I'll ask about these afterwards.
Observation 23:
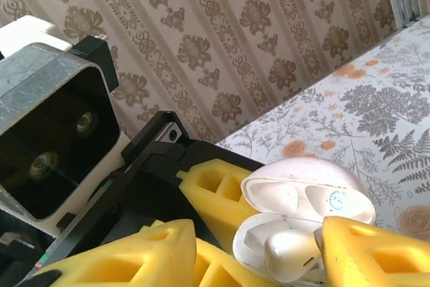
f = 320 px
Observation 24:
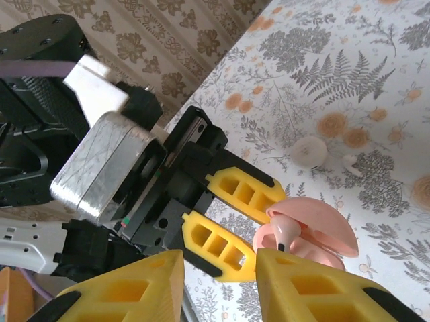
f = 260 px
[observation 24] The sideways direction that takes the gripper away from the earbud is left.
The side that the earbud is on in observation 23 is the right.
